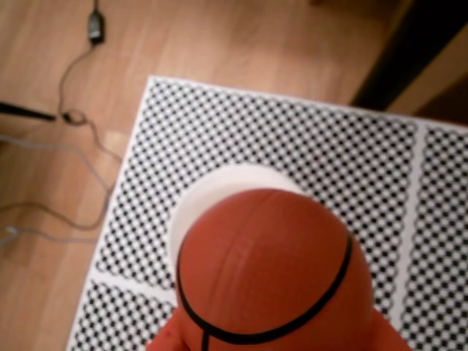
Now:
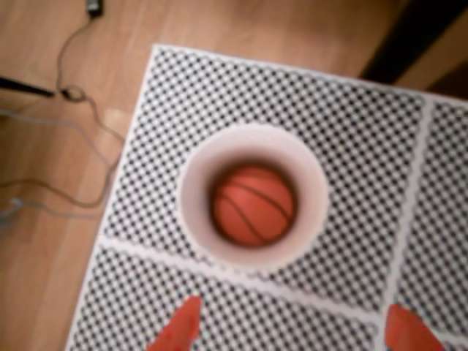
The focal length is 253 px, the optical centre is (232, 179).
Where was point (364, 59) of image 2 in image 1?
[358, 80]
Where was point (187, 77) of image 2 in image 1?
[181, 109]
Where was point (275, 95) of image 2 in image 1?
[268, 124]
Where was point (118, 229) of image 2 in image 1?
[110, 262]
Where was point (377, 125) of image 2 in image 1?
[371, 152]
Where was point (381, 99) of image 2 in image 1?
[373, 126]
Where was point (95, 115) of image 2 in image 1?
[95, 138]
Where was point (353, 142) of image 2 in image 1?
[348, 170]
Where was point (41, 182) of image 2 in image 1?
[40, 205]
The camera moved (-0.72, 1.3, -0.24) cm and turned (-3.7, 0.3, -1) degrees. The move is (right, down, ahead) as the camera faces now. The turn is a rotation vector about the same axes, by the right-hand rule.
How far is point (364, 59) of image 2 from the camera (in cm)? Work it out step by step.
In image 1: (358, 80)
Lens distortion: small
With the camera's turn undone = (358, 80) rotated by (3.7, -0.3, 1) degrees = (362, 63)
Disparity in y = 63 - 59 = 4 px, too small to triangulate
Depth by eye: about 77.2 cm
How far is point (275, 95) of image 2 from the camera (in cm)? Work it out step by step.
In image 1: (268, 124)
Lens distortion: small
With the camera's turn undone = (268, 124) rotated by (3.7, -0.3, 1) degrees = (268, 107)
Disparity in y = 107 - 95 = 12 px
Pixels from centre = 107 - 179 = -72 px
Depth = (focal length * move down - pixels from centre * move ahead) / disparity = (253 * 1.3 - (-72) * (-0.24)) / 12 = (328.9 - 17.28) / 12 = 311.62 / 12 = 26.0 cm
